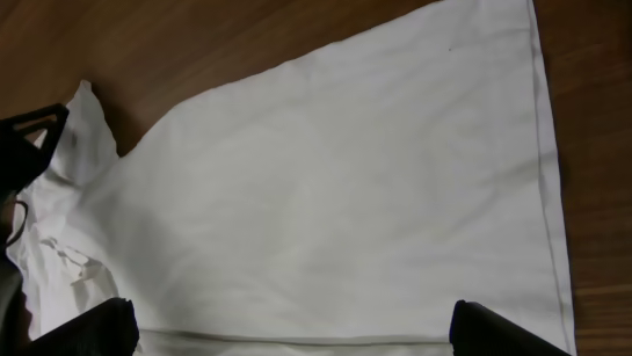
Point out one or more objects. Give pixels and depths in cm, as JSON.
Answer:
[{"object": "shirt", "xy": [332, 193], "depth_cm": 31.3}]

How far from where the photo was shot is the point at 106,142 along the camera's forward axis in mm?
435

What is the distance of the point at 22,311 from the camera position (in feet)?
1.88

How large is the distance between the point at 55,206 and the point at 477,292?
527 mm

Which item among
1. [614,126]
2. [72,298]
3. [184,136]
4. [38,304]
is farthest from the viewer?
[38,304]

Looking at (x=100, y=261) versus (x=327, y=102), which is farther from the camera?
(x=100, y=261)

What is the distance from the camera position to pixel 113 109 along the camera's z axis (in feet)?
1.40

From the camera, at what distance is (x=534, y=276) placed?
10.02 inches

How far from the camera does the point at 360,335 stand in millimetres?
313

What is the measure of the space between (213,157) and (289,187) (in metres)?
0.09

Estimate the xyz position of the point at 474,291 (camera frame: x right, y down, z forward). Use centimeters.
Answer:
(11.2, 8.0, 27.1)

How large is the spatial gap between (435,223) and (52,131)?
407 millimetres

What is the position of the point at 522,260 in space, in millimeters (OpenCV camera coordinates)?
(137, 55, 257)

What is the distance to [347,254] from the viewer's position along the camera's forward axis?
312 mm

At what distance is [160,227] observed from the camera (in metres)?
0.41

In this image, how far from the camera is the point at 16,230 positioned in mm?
550

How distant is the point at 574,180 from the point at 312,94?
7.52 inches

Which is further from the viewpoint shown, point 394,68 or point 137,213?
point 137,213
